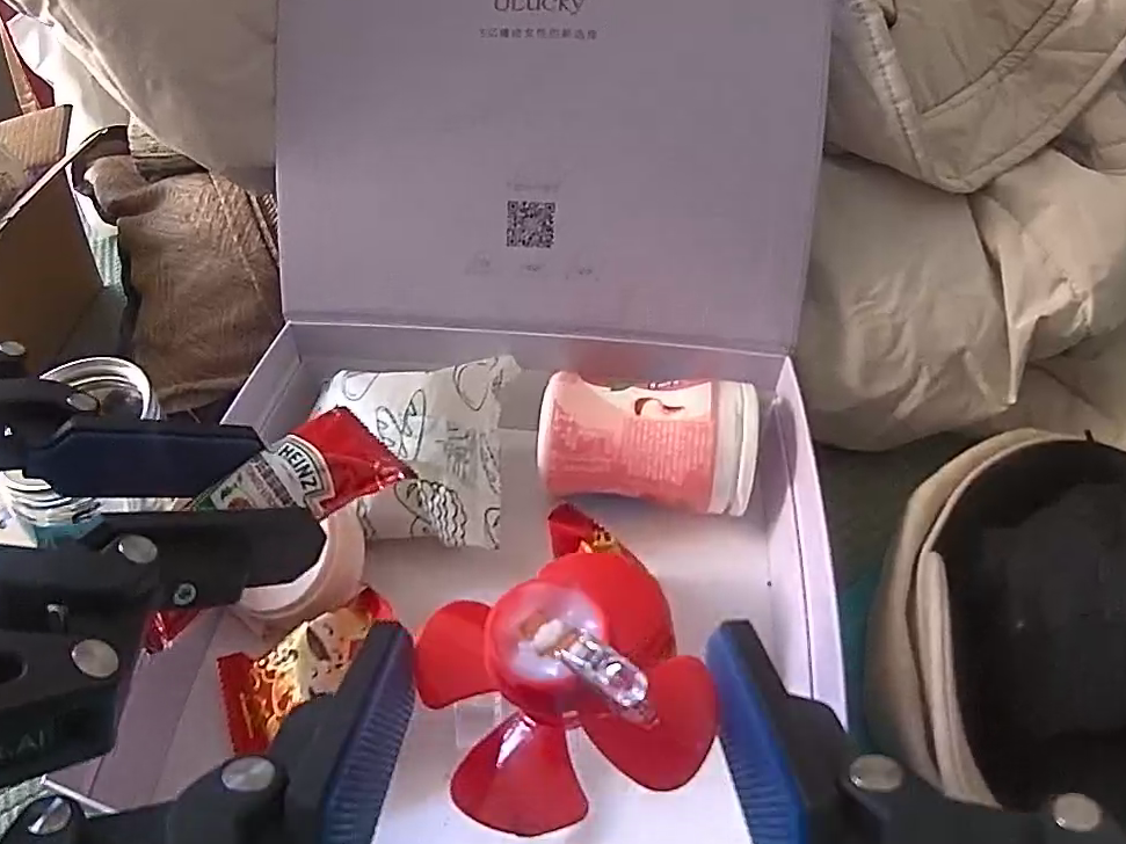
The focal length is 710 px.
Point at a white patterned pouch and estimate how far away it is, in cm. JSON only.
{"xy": [437, 444], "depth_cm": 26.0}
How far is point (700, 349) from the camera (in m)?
0.285
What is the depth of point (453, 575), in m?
0.271
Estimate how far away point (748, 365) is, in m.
0.286
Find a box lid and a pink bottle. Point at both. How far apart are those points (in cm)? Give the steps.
Box lid: at (553, 49), depth ≈ 24.1 cm
Pink bottle: at (648, 437), depth ≈ 26.3 cm
Offset in the image plane ≈ 15.1 cm
Depth offset = 26.3 - 24.1 = 2.2 cm
Total distance = √(offset in the image plane² + depth offset²) = √(15.1² + 2.2²) = 15.3 cm
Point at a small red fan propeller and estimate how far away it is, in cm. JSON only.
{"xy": [517, 781], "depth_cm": 10.3}
